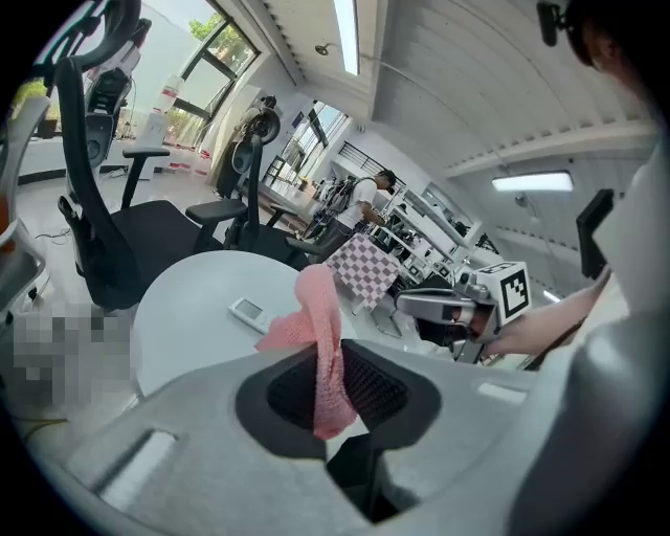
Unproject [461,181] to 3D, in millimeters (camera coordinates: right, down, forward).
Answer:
(2627, -1723, 2544)

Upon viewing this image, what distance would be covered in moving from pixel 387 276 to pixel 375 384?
1.60 m

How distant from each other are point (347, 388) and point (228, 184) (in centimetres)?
332.8

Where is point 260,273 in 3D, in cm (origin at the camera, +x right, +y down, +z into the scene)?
(-20.3, 2.6, 40.7)

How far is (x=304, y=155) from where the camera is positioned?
4.50 m

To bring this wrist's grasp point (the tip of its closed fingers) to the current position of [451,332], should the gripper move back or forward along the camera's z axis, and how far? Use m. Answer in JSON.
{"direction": "forward", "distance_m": 0.085}

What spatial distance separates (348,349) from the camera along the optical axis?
0.318ft

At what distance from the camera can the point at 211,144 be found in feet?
6.26

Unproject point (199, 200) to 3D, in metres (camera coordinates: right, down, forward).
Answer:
(-1.923, -0.910, 1.752)

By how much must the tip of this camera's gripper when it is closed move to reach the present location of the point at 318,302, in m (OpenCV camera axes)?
(-0.019, -0.026, 0.002)

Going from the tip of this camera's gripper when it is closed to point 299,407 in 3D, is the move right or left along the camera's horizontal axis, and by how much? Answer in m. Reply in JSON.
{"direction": "left", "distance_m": 0.029}

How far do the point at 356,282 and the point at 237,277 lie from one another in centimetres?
146.9

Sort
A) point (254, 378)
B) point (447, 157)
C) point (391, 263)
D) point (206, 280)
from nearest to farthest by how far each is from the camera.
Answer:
point (254, 378)
point (206, 280)
point (391, 263)
point (447, 157)

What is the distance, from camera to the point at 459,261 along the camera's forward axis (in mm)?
3004

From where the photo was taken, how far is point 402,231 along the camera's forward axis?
3.17m

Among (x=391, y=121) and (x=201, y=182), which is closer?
(x=201, y=182)

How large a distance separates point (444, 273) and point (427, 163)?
238.4 centimetres

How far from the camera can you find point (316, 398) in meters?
0.09

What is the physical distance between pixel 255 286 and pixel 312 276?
0.981ft

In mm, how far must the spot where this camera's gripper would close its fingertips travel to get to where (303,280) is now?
55

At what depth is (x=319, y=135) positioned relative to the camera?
4.30m

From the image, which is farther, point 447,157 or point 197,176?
point 447,157

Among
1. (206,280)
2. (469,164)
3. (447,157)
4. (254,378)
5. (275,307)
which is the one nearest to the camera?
(254,378)

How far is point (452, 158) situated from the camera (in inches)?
86.86

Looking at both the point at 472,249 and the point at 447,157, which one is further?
the point at 472,249

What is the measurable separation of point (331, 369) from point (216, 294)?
0.962 feet

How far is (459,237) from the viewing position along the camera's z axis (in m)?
2.65
